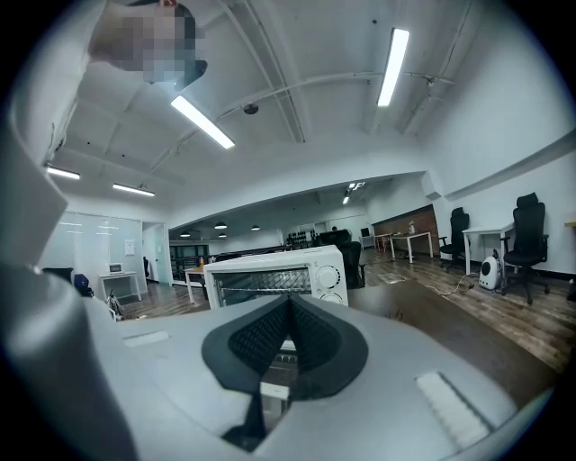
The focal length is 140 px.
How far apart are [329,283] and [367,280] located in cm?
315.0

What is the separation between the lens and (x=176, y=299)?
2551 millimetres

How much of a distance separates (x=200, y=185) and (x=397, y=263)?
6299 millimetres

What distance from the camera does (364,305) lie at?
20.31 inches

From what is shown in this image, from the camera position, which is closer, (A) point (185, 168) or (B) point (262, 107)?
(B) point (262, 107)

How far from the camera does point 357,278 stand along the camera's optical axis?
4.653ft

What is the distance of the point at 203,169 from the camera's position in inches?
137.35

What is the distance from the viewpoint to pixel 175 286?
3599 mm

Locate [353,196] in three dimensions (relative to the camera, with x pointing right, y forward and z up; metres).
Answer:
(2.256, 4.491, 1.118)

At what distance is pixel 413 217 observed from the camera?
3160 millimetres

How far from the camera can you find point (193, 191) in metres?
3.70

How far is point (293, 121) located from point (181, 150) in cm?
271.1

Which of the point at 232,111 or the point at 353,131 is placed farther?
the point at 353,131

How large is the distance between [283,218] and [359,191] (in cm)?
291.4

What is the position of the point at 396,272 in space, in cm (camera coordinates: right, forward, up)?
(258.3, 270.5, -106.5)

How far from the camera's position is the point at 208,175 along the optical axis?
3526 mm

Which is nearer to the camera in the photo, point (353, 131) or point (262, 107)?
point (262, 107)
